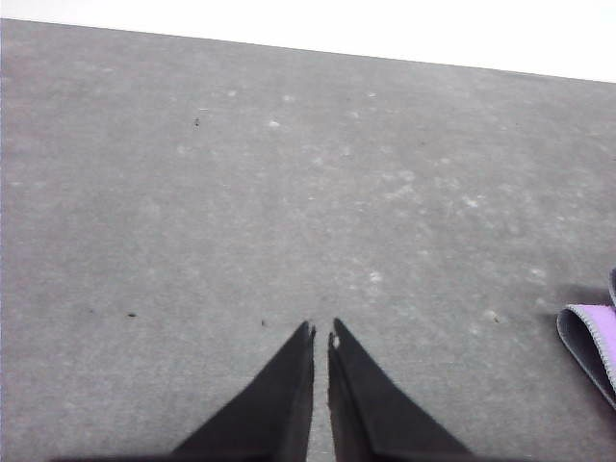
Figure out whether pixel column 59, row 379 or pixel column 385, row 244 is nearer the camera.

The closer one is pixel column 59, row 379.

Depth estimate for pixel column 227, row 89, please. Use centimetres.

Roughly 52.4 cm from the viewpoint.

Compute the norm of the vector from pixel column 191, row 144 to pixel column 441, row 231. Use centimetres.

roughly 23.9 cm

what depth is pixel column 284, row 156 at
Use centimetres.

About 41.5 cm from the camera.

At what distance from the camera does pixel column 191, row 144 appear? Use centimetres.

Estimated at 40.8 cm.

